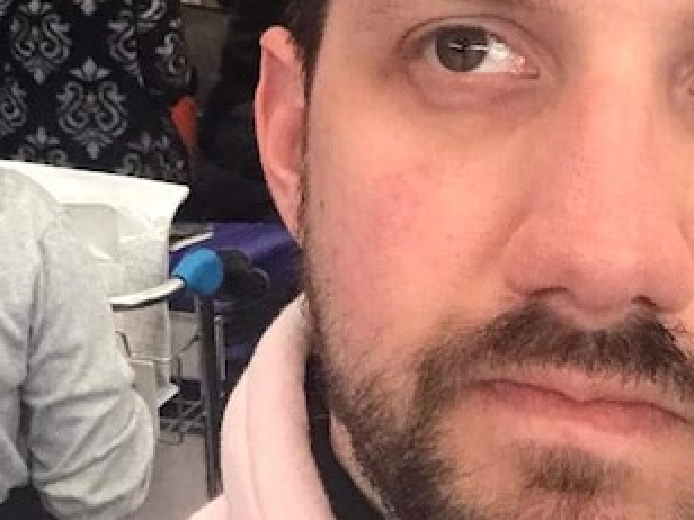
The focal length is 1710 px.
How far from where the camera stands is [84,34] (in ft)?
11.4

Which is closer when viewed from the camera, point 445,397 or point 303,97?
point 445,397

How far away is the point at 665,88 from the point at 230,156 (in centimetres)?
283

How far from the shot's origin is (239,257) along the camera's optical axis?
8.08 ft

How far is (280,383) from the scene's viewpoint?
2.84 feet

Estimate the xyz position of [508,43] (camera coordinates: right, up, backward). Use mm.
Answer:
(78, 104, -817)

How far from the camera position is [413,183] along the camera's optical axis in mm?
820

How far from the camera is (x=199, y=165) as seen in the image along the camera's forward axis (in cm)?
370

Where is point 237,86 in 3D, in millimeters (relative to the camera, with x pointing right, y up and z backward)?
(-233, 370, -3635)

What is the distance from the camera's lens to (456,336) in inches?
31.4

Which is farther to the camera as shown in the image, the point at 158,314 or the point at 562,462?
the point at 158,314

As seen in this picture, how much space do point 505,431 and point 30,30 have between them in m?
2.84

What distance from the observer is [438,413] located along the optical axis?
2.61ft

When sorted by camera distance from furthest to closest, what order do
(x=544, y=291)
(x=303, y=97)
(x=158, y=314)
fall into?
(x=158, y=314) > (x=303, y=97) > (x=544, y=291)

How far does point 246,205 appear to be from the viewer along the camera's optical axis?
135 inches

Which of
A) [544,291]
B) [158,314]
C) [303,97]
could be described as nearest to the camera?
[544,291]

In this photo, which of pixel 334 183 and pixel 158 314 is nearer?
pixel 334 183

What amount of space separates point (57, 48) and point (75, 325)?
61.1 inches

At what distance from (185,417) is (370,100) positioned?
1851 millimetres

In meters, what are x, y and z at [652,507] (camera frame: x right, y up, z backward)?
(0.14, -0.11, -0.79)

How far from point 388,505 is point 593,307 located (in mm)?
136

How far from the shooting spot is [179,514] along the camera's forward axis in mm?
2649

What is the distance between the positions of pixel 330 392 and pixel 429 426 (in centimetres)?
7
